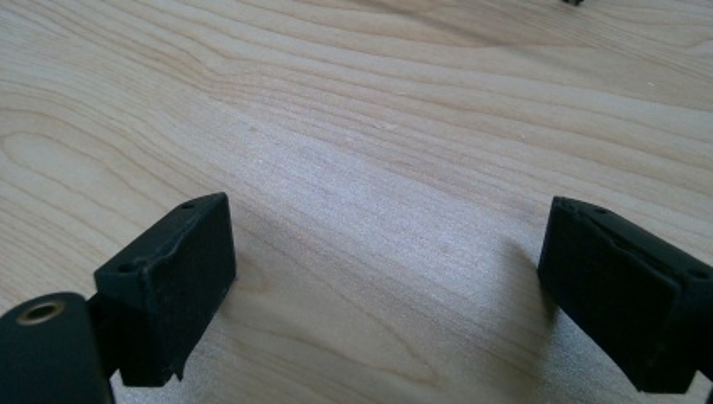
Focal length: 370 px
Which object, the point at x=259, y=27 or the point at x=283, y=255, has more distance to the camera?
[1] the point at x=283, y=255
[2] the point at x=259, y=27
[2]
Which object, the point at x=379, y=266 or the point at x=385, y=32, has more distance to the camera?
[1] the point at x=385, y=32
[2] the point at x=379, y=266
[1]
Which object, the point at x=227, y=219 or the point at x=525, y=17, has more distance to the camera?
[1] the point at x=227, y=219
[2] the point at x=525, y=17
[2]
